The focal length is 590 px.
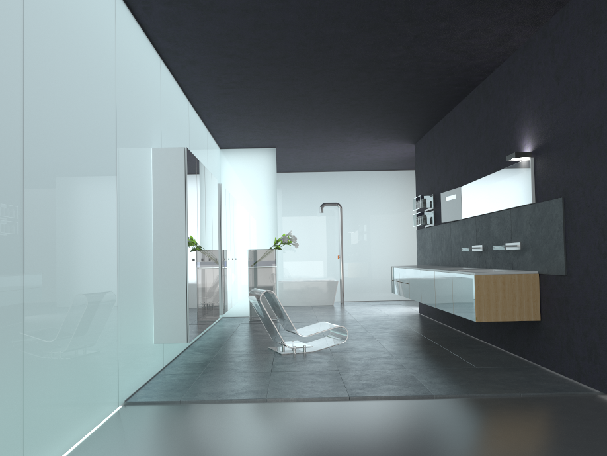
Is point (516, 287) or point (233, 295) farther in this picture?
point (233, 295)

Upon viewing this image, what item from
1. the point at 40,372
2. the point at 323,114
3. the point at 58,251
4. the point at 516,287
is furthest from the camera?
the point at 323,114

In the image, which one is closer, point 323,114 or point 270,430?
point 270,430

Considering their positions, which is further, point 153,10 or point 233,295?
point 233,295

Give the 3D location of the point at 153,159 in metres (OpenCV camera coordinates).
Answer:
(-1.71, -0.78, 6.64)

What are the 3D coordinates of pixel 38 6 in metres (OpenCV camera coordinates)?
(-1.67, -1.39, 3.68)

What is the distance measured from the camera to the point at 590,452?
12.6 feet

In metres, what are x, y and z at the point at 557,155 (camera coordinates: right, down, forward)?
(2.67, -0.76, 6.21)

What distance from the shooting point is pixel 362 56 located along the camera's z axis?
24.2 ft

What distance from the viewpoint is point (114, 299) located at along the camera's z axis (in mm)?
5131

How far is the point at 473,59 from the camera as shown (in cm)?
757

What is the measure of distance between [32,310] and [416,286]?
285 inches

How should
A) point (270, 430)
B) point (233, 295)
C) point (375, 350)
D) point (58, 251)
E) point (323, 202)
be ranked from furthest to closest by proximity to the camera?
point (323, 202) → point (233, 295) → point (375, 350) → point (270, 430) → point (58, 251)

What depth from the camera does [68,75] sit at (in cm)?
416

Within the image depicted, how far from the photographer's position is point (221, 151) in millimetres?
13175

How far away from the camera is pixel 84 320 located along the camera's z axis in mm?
4380

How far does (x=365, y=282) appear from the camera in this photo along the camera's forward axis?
16.9 m

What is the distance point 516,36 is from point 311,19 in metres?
2.44

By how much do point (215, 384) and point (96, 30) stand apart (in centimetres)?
354

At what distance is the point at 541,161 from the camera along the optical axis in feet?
21.7

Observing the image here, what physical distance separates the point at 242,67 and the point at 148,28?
163 cm

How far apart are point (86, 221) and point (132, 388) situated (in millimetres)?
1986

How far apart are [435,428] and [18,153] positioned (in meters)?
3.45
